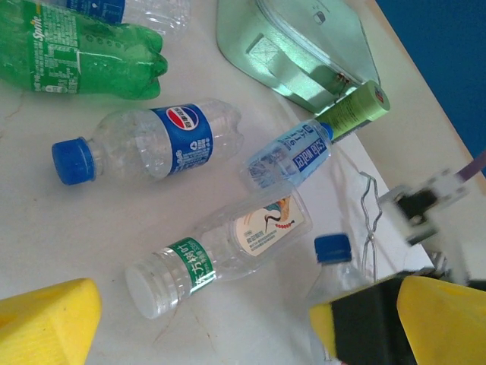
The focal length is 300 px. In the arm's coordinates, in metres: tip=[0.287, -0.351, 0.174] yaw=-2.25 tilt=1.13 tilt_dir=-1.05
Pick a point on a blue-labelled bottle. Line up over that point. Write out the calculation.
Blue-labelled bottle: at (135, 146)
Going straight down, the gripper lands at: (107, 332)
Gap right in the image ≈ -0.022 m (measured parallel to the ground, though from here the point appears right of the landing spot)
Gap up in the image ≈ 0.113 m
Image right, in the arm's axes = (cos(yaw), sin(yaw)) = (cos(-2.25), sin(-2.25)) = (-0.628, -0.778)
Image up, in the arm's axes = (-sin(yaw), cos(yaw)) = (0.778, -0.628)
Move = gap right * image right + gap up * image up = -0.022 * (-0.628, -0.778) + 0.113 * (0.778, -0.628) = (0.102, -0.054) m
New position = tip + move = (0.287, -0.351) + (0.102, -0.054) = (0.389, -0.405) m
Length of the move = sqrt(0.102^2 + (-0.054)^2) = 0.115 m
Lined up before the move (within 0.02 m)? 0.115 >= 0.02, so no
